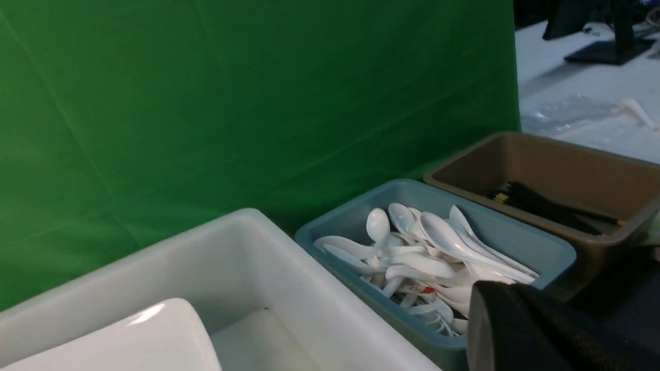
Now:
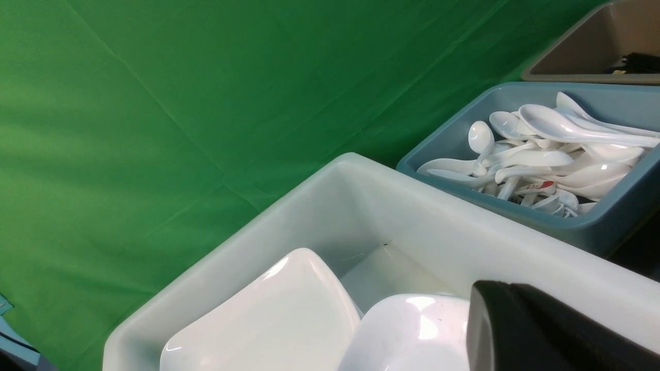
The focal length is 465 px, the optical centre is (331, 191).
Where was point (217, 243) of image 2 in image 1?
[83, 273]
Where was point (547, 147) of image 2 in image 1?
[435, 256]
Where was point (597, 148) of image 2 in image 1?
[476, 267]
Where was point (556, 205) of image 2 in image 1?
[434, 316]
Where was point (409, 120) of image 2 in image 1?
[318, 190]
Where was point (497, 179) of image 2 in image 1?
[387, 276]
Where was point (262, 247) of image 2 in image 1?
[134, 287]
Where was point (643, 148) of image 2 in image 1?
[514, 281]
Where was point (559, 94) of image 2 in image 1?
[453, 206]
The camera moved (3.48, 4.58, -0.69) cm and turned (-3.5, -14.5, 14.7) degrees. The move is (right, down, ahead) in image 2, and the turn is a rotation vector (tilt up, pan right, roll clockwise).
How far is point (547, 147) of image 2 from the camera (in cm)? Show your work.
Match in image 1: (435, 256)
Lens distortion: small
Without the rotation = (435, 256) rotated by (3.5, 14.5, -14.7) degrees = (578, 185)
Disparity in y = 185 - 147 = 38 px
Pixels from centre = 185 - 191 = -6 px
Depth = (focal length * move down - pixels from centre * move ahead) / disparity = (465 * 4.58 - (-6) * (-0.69)) / 38 = (2129.7 - 4.14) / 38 = 2125.56 / 38 = 55.9 cm
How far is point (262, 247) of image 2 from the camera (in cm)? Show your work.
Match in image 1: (134, 287)
Lens distortion: small
Without the rotation = (134, 287) rotated by (3.5, 14.5, -14.7) degrees = (287, 282)
Disparity in y = 282 - 247 = 35 px
Pixels from centre = 282 - 191 = 91 px
Depth = (focal length * move down - pixels from centre * move ahead) / disparity = (465 * 4.58 - 91 * (-0.69)) / 35 = (2129.7 - (-62.79)) / 35 = 2192.49 / 35 = 62.6 cm
